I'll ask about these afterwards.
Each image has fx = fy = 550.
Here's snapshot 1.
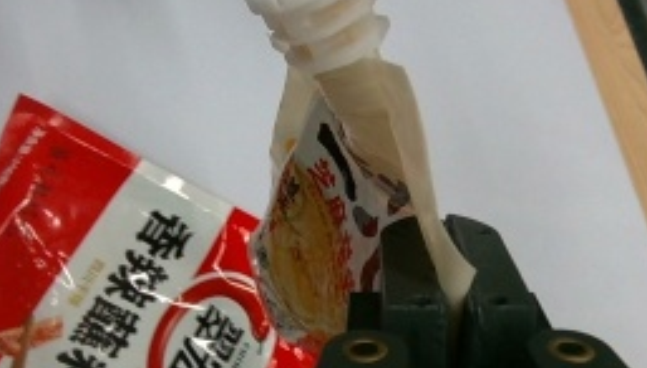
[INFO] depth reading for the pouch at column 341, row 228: 122 mm
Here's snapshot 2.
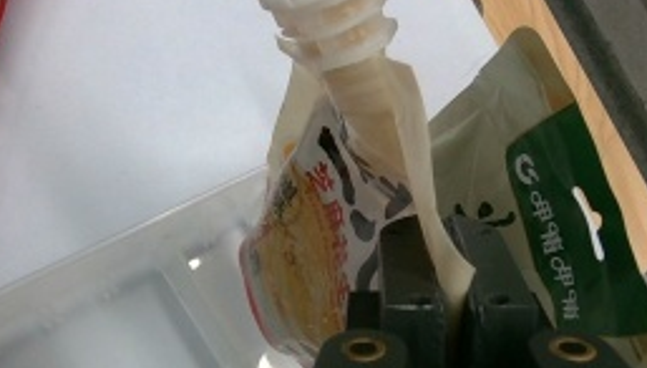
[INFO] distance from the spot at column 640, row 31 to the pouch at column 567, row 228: 1442 mm
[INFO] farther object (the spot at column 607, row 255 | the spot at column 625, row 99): the spot at column 625, row 99
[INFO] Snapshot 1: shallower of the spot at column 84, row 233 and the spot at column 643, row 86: the spot at column 84, row 233
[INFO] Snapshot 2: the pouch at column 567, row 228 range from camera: 176 mm
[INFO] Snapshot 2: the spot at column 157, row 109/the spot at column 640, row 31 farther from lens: the spot at column 640, row 31
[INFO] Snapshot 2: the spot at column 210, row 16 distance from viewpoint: 316 mm
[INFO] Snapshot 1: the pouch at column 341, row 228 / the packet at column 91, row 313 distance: 218 mm
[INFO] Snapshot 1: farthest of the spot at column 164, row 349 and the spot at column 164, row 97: the spot at column 164, row 97
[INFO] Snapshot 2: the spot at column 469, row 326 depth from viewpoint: 76 mm
